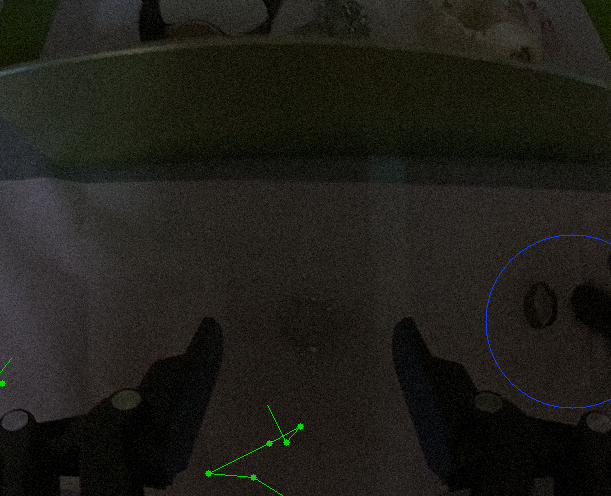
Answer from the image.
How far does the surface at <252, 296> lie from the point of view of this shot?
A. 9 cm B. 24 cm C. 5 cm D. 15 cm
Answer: D. 15 cm
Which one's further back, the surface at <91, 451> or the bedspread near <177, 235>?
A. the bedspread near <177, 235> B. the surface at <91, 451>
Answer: A. the bedspread near <177, 235>
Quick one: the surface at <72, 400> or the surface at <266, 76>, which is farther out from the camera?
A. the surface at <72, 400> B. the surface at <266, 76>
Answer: A. the surface at <72, 400>
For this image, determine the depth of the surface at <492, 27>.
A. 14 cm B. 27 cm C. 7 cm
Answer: A. 14 cm
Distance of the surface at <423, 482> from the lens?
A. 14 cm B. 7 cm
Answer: A. 14 cm
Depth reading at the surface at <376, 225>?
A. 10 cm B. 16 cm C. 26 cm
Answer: B. 16 cm
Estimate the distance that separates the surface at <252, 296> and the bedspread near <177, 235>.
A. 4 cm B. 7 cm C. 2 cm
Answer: A. 4 cm
